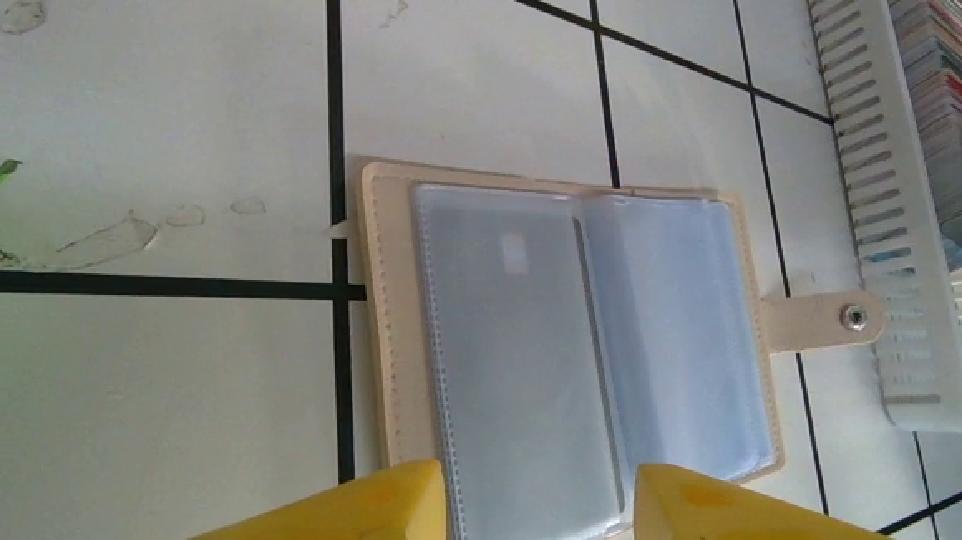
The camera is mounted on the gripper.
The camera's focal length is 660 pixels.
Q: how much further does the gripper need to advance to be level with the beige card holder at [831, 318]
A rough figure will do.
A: approximately 15 centimeters
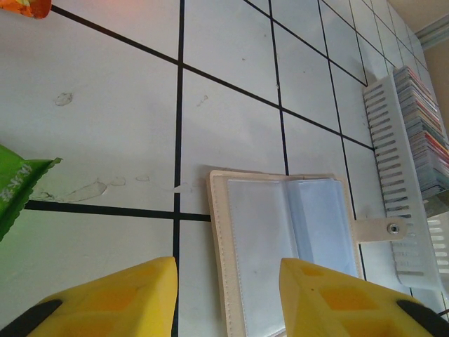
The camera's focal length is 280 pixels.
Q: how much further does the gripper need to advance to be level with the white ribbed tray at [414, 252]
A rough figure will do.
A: approximately 15 centimeters
